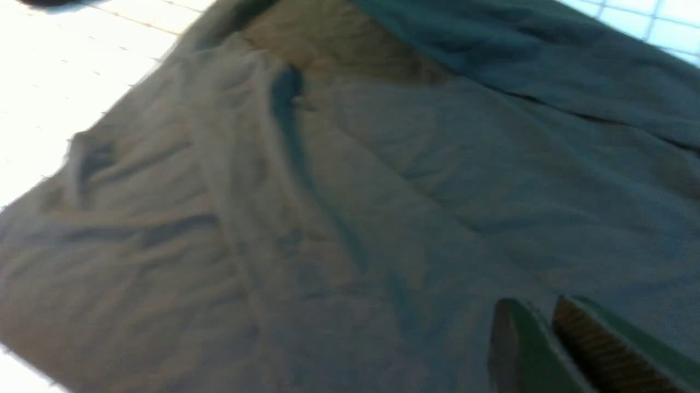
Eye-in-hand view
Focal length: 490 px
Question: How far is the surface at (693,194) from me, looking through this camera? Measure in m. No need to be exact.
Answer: about 0.33m

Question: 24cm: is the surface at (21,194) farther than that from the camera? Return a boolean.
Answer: true

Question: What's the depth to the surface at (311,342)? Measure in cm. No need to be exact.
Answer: about 32cm

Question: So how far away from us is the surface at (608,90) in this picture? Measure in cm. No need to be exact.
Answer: about 37cm

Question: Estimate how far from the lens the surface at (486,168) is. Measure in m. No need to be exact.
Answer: about 0.36m

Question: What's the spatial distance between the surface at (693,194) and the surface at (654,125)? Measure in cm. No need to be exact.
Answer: about 5cm

